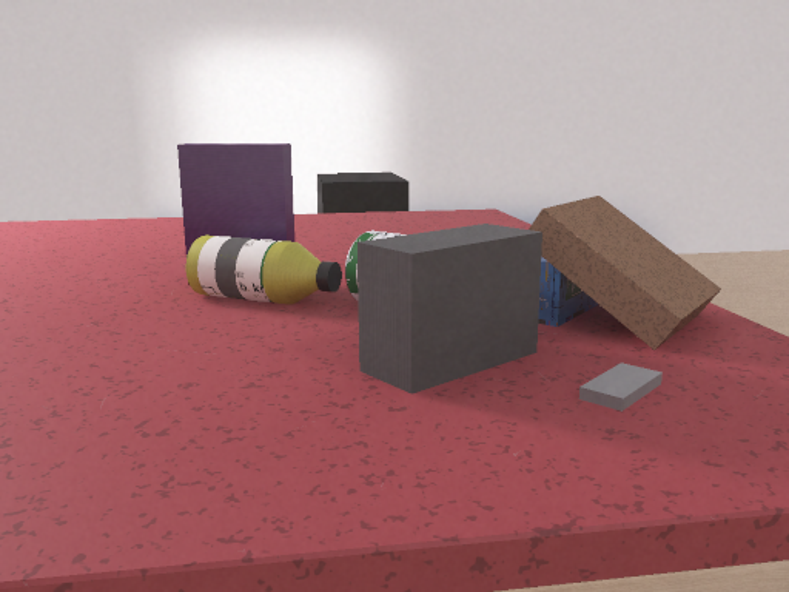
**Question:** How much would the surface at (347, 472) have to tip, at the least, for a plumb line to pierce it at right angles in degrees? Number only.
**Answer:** 0

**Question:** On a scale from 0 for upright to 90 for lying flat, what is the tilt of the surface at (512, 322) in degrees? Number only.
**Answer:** 0

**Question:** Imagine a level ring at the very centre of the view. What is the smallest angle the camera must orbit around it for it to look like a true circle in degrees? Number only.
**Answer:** 76

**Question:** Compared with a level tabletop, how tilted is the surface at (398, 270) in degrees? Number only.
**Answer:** 90

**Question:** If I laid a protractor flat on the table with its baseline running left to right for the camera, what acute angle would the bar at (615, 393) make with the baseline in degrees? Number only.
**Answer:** 48

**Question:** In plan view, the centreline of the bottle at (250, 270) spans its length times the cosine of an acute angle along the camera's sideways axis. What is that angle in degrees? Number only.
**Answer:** 24

